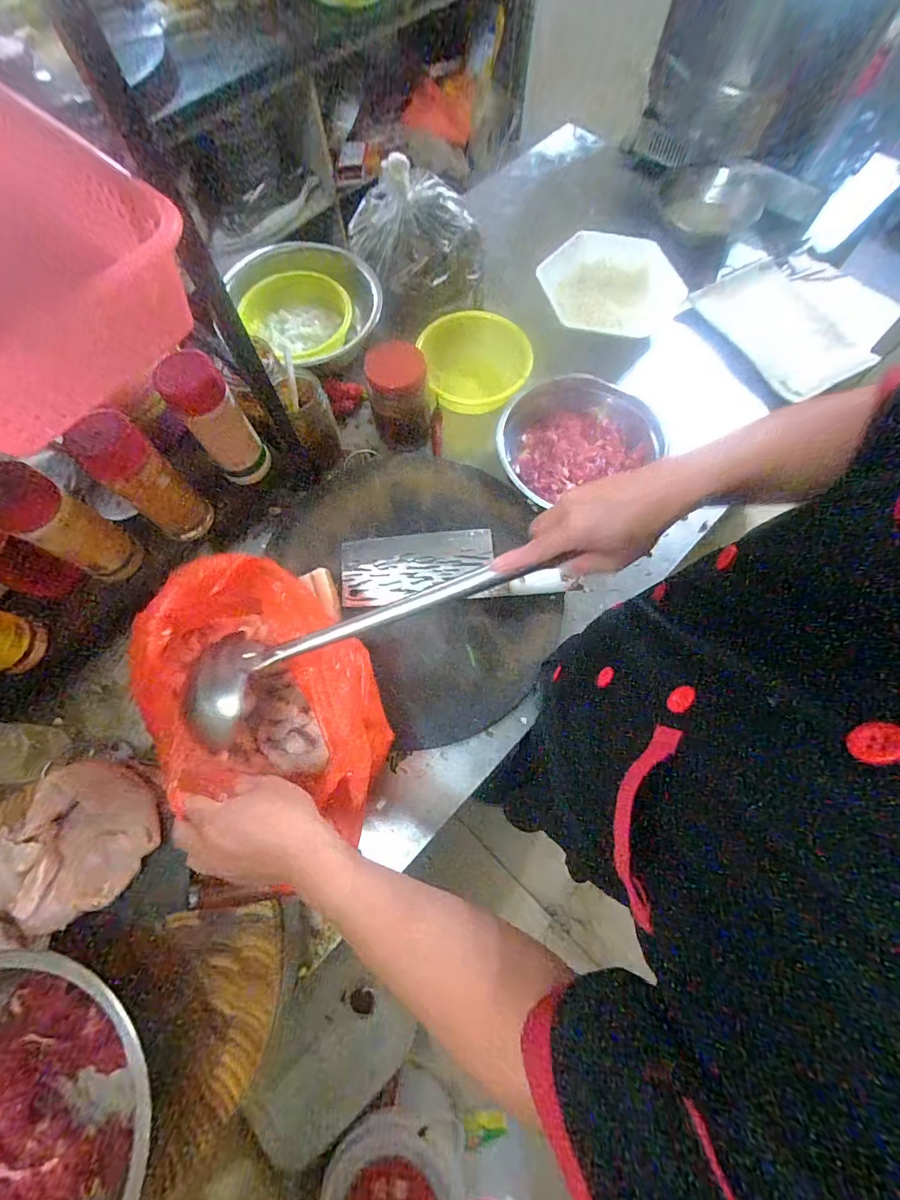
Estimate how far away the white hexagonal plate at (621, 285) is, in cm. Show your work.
Edges: (535, 271), (688, 294)
Physical span ≈ 26.8 cm
Span in the image = √((688 - 535)² + (294 - 271)²) = 155 px
Focal length ≈ 460 px
Distance from the camera = focal length · physical span / span in the image = 460 · 26.8 / 155 = 79.5 cm
